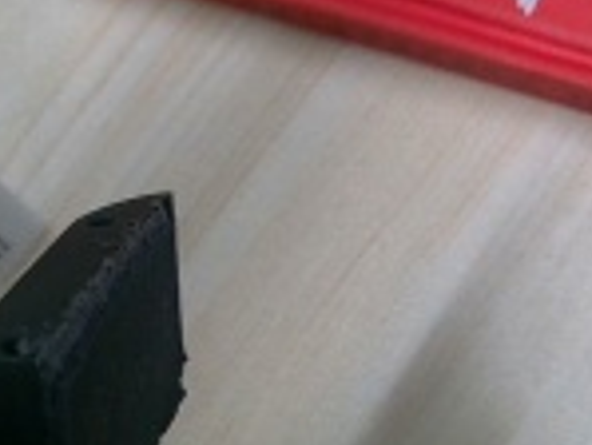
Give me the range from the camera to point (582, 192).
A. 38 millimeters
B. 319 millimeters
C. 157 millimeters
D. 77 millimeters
C
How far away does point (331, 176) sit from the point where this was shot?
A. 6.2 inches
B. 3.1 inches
A
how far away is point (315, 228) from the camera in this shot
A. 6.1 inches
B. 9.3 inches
A
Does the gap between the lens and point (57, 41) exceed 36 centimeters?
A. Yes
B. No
B
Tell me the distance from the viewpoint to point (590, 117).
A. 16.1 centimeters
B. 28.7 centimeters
A
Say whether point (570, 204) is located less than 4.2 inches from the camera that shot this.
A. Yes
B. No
B
